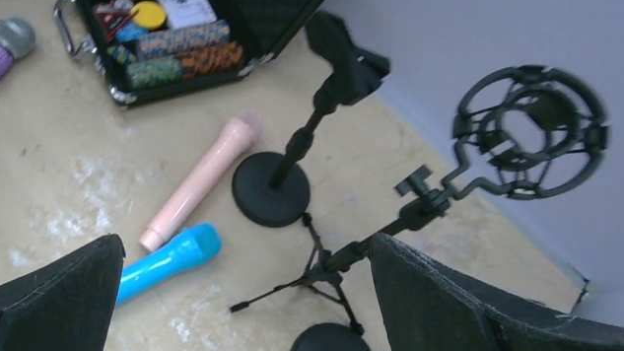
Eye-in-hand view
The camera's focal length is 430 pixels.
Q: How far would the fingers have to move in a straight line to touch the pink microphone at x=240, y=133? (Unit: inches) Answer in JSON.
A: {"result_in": 17.0}
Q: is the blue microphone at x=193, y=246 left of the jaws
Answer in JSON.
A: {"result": true}
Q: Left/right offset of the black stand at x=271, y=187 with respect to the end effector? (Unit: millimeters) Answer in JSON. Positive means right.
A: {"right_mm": 32}
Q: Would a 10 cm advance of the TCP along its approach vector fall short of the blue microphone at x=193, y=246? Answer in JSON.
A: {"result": true}
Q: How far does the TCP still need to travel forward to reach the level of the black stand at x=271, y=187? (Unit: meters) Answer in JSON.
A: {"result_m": 0.316}
